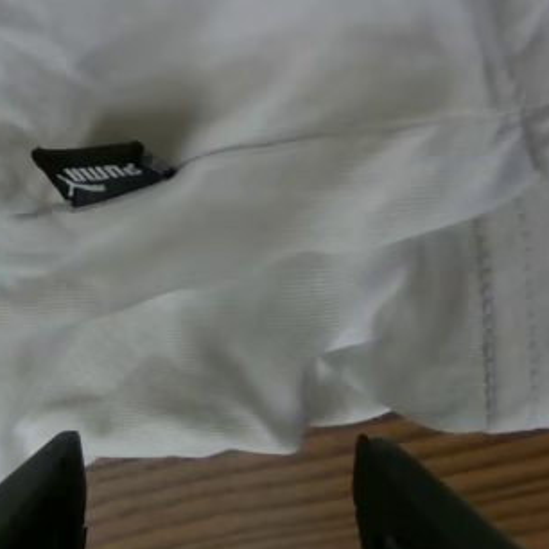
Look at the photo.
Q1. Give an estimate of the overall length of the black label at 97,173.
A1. Roughly 2.2 cm.

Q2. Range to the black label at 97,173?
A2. Roughly 10.0 cm.

